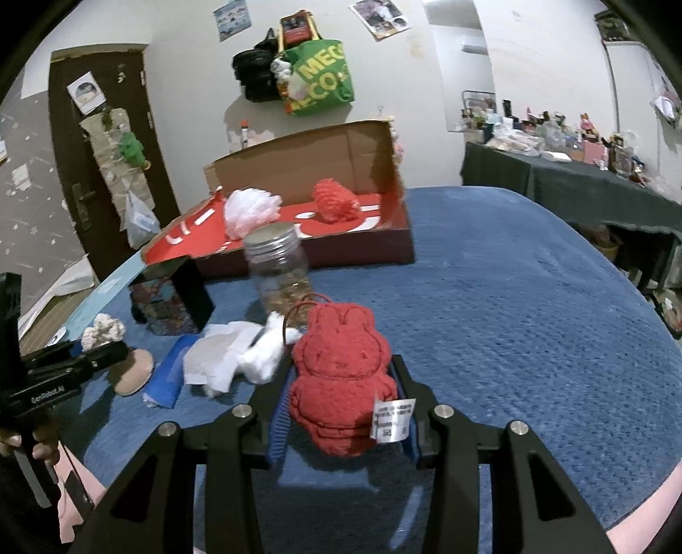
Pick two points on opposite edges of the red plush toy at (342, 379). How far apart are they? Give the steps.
Physical span ≈ 3.7 cm
Edges: (297, 377), (394, 382)
Span in the image = √((394 - 297)² + (382 - 377)²) = 97 px
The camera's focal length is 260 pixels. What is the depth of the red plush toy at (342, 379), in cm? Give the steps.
Distance = focal length × physical span / span in the image = 260 × 3.7 / 97 = 9.9 cm
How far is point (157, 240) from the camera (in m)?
0.32
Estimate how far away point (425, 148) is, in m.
1.14
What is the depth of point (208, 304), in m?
0.24
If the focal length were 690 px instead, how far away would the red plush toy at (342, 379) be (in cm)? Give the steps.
Distance = focal length × physical span / span in the image = 690 × 3.7 / 97 = 26.3 cm
